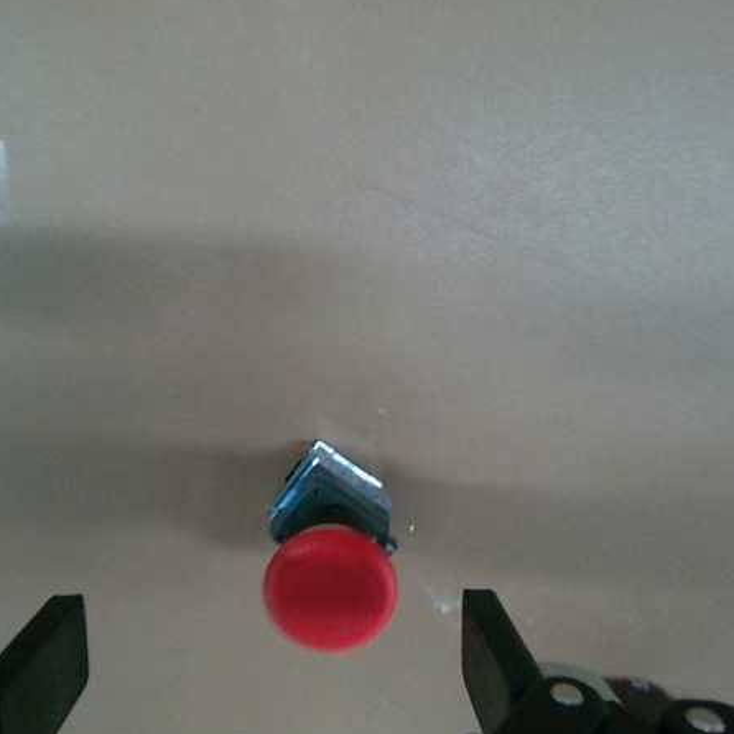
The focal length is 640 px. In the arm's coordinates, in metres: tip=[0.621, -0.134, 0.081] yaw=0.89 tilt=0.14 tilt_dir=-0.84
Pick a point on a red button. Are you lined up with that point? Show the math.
Red button: at (329, 588)
Spot straight below the gripper: (282, 575)
Offset right in the picture ≈ 0.014 m
Offset up in the picture ≈ -0.004 m
Picture right, in the arm's axes = (cos(yaw), sin(yaw)) = (cos(0.89), sin(0.89)) = (0.629, 0.777)
Picture up, in the arm's axes = (-sin(yaw), cos(yaw)) = (-0.777, 0.629)
Move = offset right × picture right + offset up × picture up = 0.014 × (0.629, 0.777) + (-0.004) × (-0.777, 0.629) = (0.012, 0.008) m
Goal = tip + move = (0.621, -0.134) + (0.012, 0.008) = (0.633, -0.126) m
Length of the move = √(0.012² + 0.008²) = 0.014 m
Lined up (within 0.02 m)? 0.014 < 0.02, so yes
